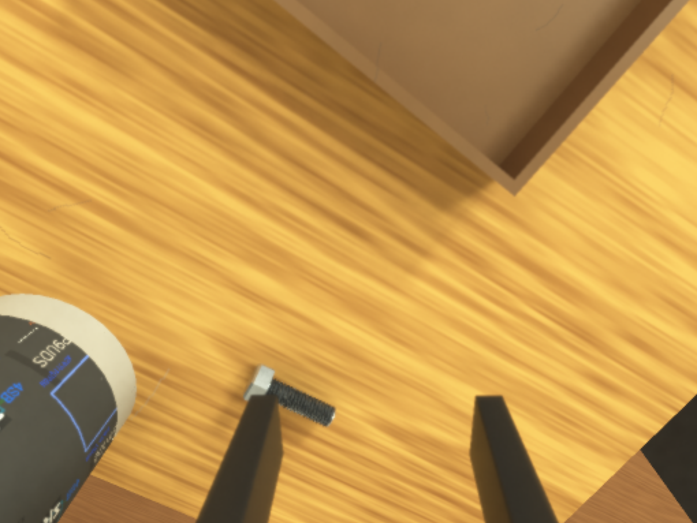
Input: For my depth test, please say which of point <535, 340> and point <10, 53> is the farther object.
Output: point <535, 340>
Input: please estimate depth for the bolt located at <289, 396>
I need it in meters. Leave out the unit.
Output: 0.170
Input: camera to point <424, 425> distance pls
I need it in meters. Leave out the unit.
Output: 0.184
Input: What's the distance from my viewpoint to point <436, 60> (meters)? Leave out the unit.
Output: 0.136
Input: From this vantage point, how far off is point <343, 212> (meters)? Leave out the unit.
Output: 0.155
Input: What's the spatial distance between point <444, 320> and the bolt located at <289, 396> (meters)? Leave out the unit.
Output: 0.059
